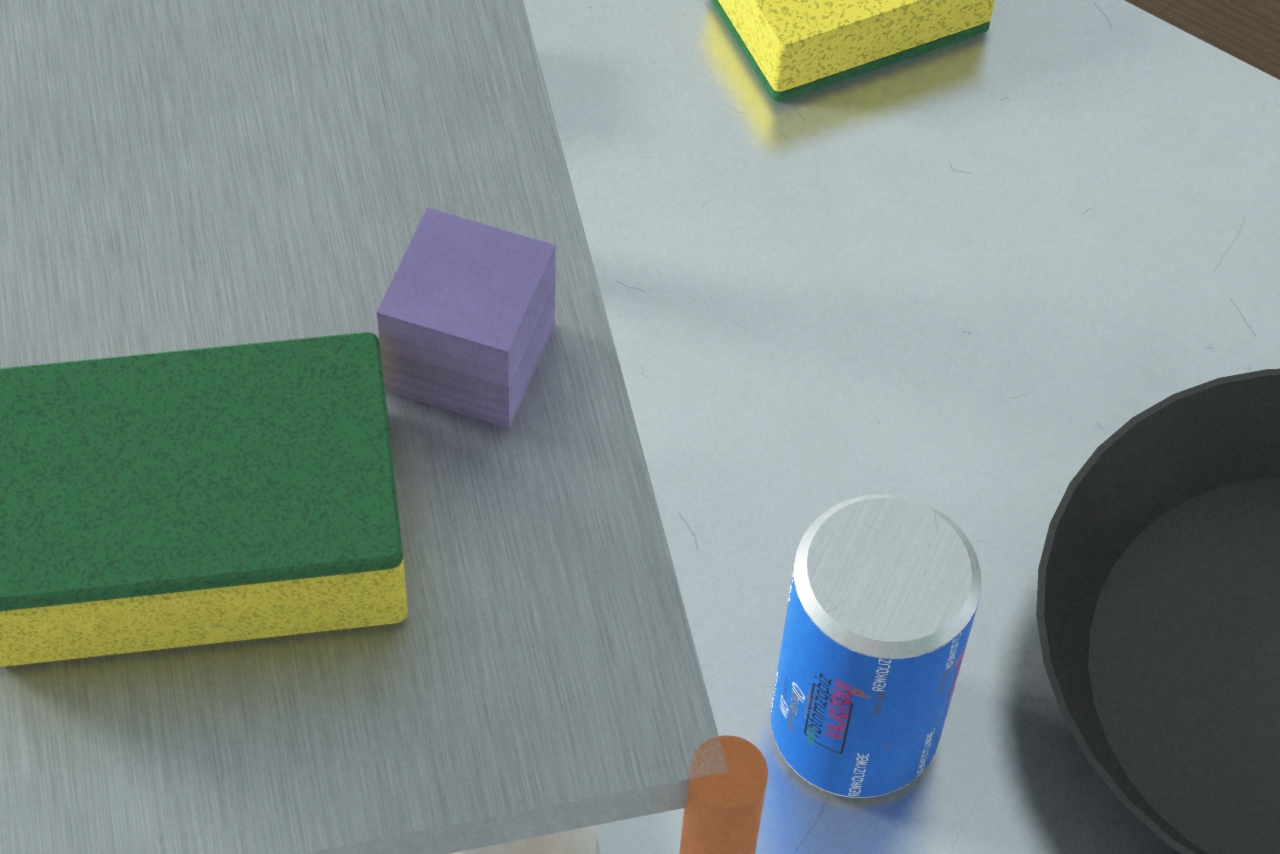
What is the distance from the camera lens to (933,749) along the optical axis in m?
1.019

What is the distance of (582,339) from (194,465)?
12.0 centimetres

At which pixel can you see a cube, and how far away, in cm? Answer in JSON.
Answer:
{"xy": [467, 316], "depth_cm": 69.1}

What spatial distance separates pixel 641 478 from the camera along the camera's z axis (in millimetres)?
708

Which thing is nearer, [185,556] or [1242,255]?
[185,556]

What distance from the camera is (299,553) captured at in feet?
2.142

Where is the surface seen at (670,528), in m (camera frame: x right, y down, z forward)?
(0.012, 0.041, 1.087)

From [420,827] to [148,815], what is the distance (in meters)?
0.066

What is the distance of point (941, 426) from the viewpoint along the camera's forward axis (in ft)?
3.669

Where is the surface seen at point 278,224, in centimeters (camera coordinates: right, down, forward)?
(-10.1, -5.7, 75.0)

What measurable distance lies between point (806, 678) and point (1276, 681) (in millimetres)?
210

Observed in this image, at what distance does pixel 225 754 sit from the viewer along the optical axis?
66.1cm

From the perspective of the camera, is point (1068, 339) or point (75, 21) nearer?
point (75, 21)

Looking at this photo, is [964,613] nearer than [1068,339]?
Yes

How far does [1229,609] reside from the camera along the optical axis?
3.512ft

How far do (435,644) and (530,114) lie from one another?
174 millimetres

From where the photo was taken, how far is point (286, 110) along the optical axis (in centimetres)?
77.2

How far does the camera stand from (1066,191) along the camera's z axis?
3.896 ft
